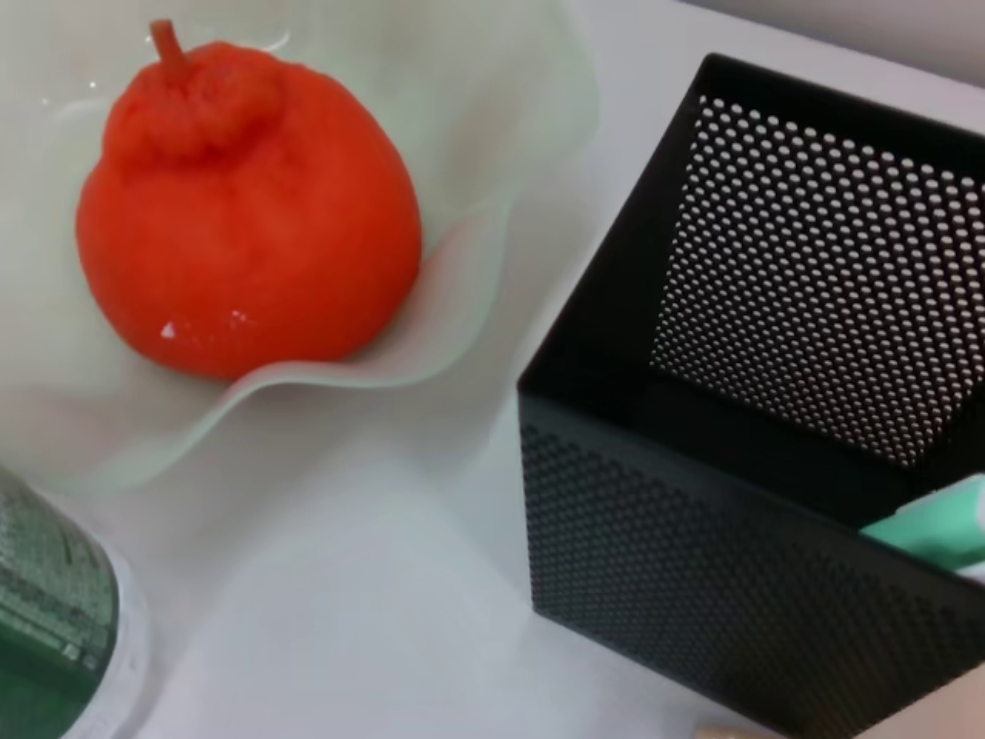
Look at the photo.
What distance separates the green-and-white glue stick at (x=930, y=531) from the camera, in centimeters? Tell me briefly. The green-and-white glue stick at (x=930, y=531) lies at roughly 11.8 cm from the camera.
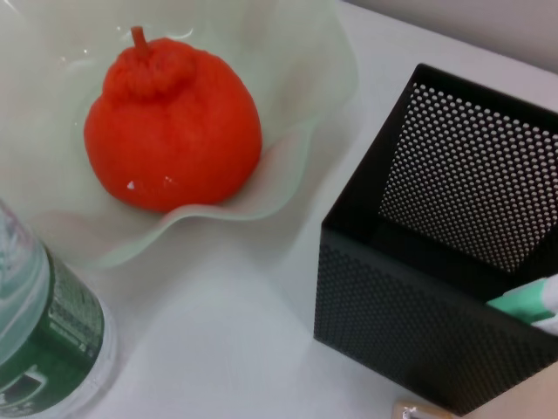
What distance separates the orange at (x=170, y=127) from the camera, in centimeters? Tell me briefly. The orange at (x=170, y=127) lies at roughly 23.9 cm from the camera.
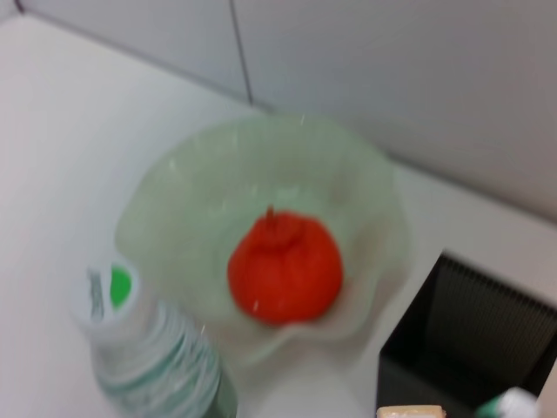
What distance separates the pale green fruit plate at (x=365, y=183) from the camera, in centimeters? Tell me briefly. The pale green fruit plate at (x=365, y=183) lies at roughly 41.9 cm from the camera.
